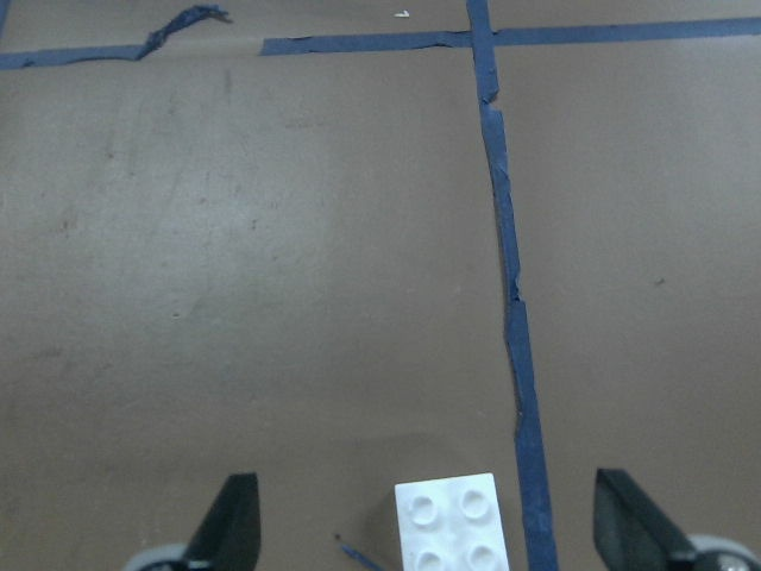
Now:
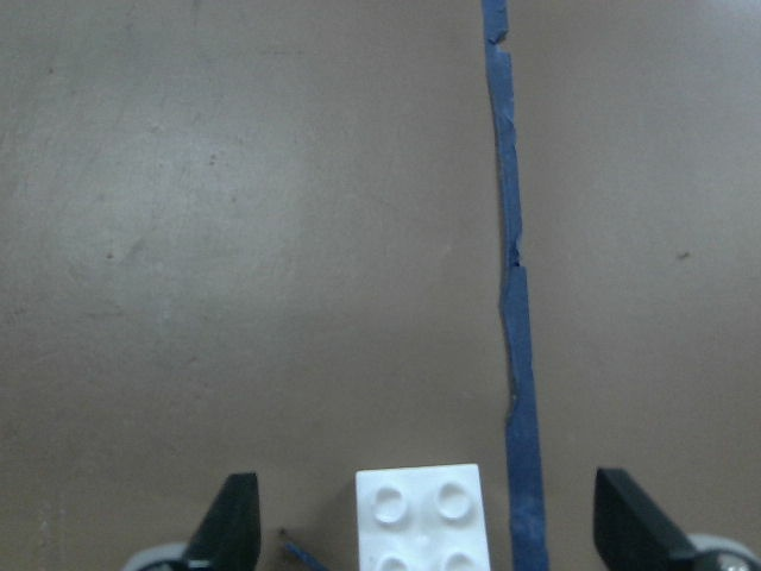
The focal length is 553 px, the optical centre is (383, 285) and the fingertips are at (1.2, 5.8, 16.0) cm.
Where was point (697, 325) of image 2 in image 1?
[674, 342]
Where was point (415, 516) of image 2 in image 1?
[444, 518]
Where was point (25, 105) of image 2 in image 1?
[92, 187]
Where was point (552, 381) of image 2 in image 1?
[552, 398]
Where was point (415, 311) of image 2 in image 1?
[433, 345]
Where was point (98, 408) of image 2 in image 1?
[178, 443]
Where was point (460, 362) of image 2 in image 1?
[474, 386]
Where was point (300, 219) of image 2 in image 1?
[331, 272]
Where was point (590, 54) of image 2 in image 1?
[571, 106]
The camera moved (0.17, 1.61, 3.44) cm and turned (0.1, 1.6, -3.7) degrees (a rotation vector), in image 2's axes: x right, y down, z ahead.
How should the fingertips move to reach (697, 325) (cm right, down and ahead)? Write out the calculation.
Match in image 1: (674, 342)
Lens distortion: small
Corrected for the turn = (674, 342) rotated by (-0.1, -1.6, 3.7) degrees = (650, 360)
Parallax in x = 650 − 697 = -47 px
Pixels from centre = 650 − 383 = 267 px
Depth = (focal length × move right − pixels from centre × move ahead) / parallax = (553 × 0.17 − 267 × 3.44) / (-47) = (94.01 − 918.48) / (-47) = -824.47 / (-47) = 17.5 cm
Right of the camera = (x − centre x) × depth / focal length = (697 − 383) × 17.5 / 553 = 9.9 cm
Down from the camera = (y − centre y) × depth / focal length = (325 − 285) × 17.5 / 553 = 1.3 cm
From the fingertips = (right, down, depth) − fingertips = (9.9, 1.3, 17.5) − (1.2, 5.8, 16.0) = (8.7, -4.5, 1.5) cm
Would the fingertips close on that exact spot? no
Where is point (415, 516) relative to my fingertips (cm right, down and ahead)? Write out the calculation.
Match in image 1: (444, 518)
Lens distortion: small
Corrected for the turn = (444, 518) rotated by (-0.1, -1.6, 3.7) degrees = (413, 522)
Parallax in y = 522 − 516 = 6 px, too small to triangulate
Depth by eye ≈ 13.7 cm
Right of the camera = (x − centre x) × depth / focal length = (415 − 383) × 13.7 / 553 = 0.8 cm
Down from the camera = (y − centre y) × depth / focal length = (516 − 285) × 13.7 / 553 = 5.7 cm
From the fingertips = (right, down, depth) − fingertips = (0.8, 5.7, 13.7) − (1.2, 5.8, 16.0) = (-0.4, -0.1, -2.3) cm
Would the fingertips close on that exact spot? yes
